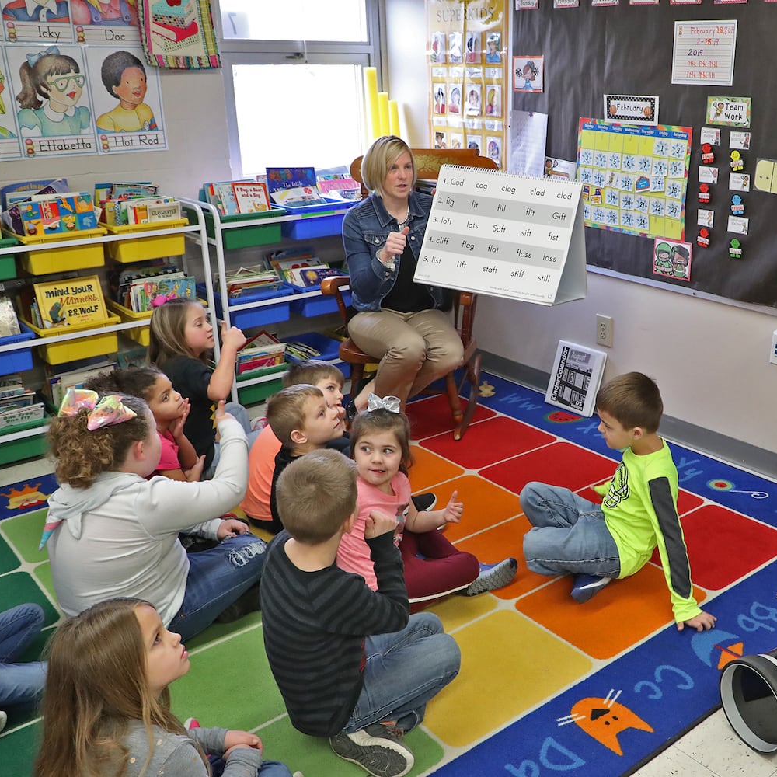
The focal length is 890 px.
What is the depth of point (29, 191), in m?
3.578
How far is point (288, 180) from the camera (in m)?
4.180
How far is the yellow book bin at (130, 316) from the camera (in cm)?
371.5
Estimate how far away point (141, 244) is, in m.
3.643
